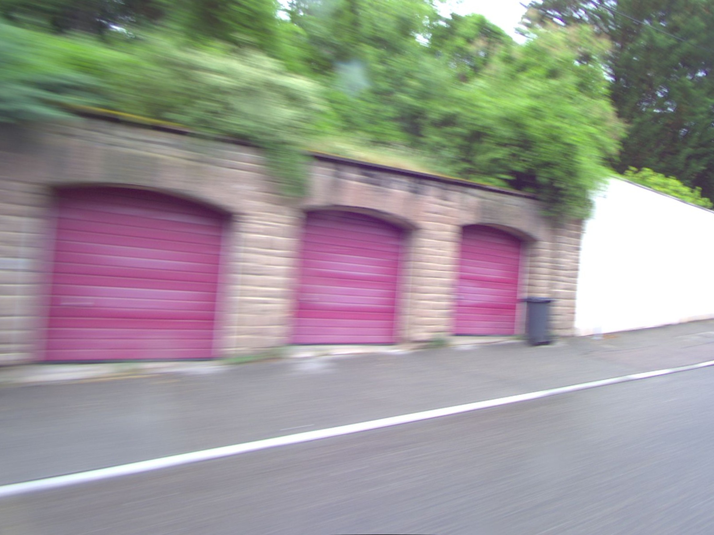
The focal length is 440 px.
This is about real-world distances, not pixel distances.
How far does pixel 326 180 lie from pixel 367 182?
73 cm

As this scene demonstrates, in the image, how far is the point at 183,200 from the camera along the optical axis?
6.43 m

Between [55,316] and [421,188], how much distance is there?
18.5 feet

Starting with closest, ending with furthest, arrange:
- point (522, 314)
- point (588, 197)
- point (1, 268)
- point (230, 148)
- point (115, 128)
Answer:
point (1, 268) → point (115, 128) → point (230, 148) → point (522, 314) → point (588, 197)

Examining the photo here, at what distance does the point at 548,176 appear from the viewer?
28.5 feet

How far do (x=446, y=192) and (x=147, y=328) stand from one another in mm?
5312

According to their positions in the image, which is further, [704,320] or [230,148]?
[704,320]

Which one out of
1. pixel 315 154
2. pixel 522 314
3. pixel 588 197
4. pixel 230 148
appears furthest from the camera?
pixel 588 197

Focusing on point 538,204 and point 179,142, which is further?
point 538,204

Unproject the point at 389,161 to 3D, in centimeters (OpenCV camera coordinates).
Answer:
(55, -171, 735)

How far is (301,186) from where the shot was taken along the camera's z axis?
21.7 feet

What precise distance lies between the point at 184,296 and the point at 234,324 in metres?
0.82

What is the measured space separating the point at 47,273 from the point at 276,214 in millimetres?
2904

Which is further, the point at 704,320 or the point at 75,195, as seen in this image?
the point at 704,320

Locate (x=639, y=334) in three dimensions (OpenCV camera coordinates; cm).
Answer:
(632, 143, 938)

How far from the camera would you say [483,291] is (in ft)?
29.7

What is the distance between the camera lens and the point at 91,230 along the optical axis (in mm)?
5946

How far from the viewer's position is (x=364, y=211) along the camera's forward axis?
7721 mm

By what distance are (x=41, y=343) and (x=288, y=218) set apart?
3465 millimetres

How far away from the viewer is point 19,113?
17.0 ft

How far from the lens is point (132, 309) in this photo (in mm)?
6187

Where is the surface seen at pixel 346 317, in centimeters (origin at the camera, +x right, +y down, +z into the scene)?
(-17, 83, 764)

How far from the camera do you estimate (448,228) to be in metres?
8.04
